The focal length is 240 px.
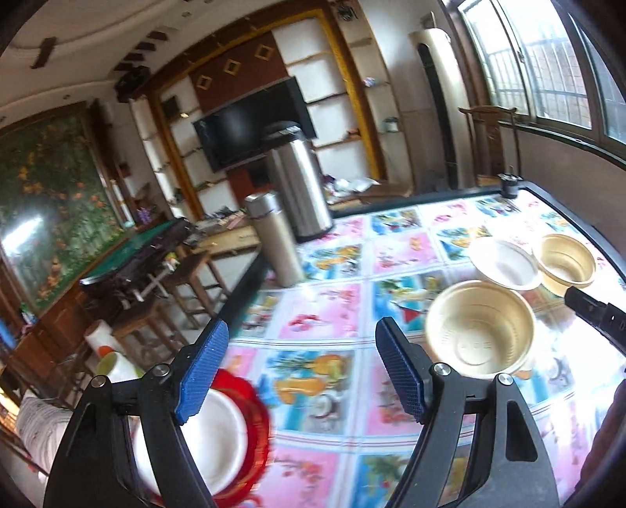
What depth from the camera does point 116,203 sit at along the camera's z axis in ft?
8.441

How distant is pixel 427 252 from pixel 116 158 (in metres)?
3.937

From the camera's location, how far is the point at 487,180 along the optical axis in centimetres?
121.1

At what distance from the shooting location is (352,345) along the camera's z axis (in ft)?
1.015

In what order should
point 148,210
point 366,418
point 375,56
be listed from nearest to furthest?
point 366,418, point 375,56, point 148,210

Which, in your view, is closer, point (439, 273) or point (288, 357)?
point (288, 357)

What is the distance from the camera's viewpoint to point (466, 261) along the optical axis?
0.360 metres

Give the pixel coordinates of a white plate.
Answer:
(223, 442)

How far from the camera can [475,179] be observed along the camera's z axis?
1.314m

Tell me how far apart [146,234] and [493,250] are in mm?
2206

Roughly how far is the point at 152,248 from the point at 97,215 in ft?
5.890

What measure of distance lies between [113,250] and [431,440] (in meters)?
3.403

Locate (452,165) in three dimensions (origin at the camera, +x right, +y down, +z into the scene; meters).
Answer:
(1.332, -0.797, 1.705)

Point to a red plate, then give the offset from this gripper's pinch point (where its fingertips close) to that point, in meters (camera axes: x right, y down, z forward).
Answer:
(258, 426), offset (-0.044, 0.147, 0.077)

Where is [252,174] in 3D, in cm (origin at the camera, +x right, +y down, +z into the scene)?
(-55.0, -92.3, 259.4)

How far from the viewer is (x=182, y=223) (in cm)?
182.9

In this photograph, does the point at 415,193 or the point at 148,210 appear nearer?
the point at 415,193

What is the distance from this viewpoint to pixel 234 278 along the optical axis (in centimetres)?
217.1

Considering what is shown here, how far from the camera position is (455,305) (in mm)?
263
